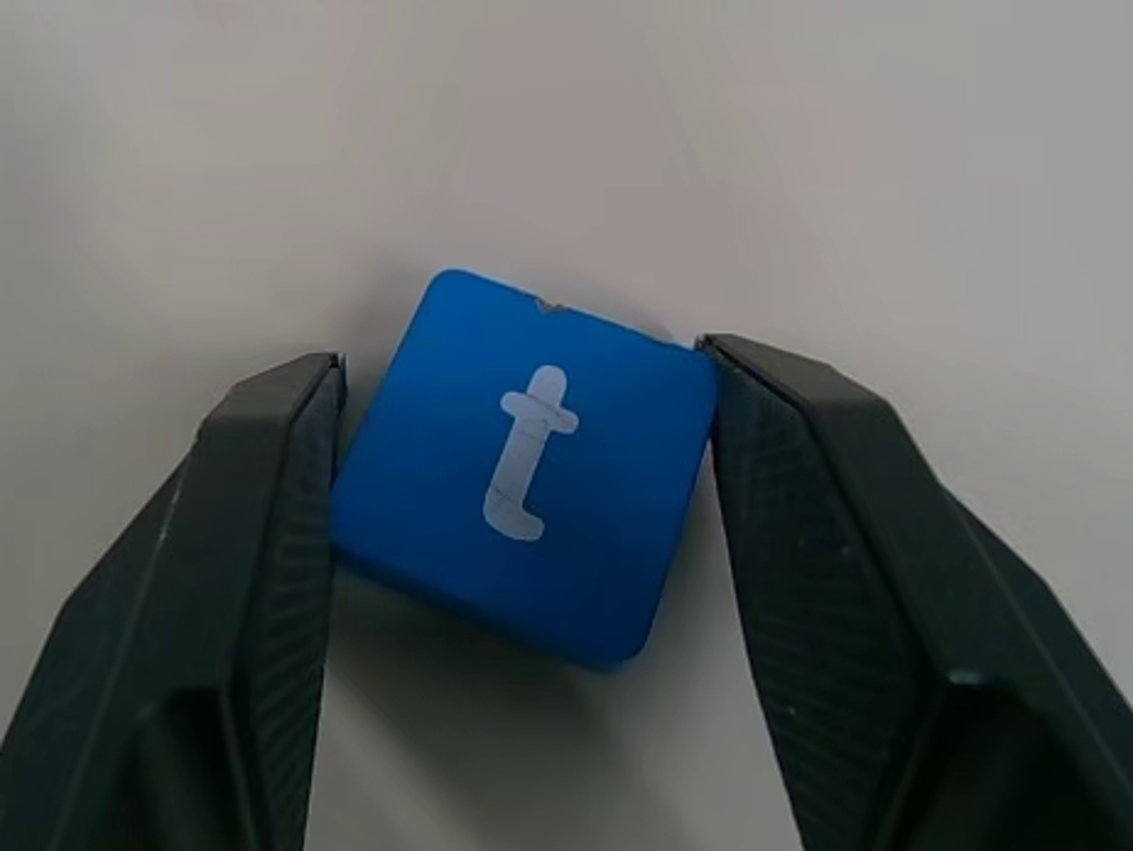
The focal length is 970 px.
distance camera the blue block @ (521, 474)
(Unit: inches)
3.6 inches
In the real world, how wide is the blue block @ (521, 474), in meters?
0.032 meters
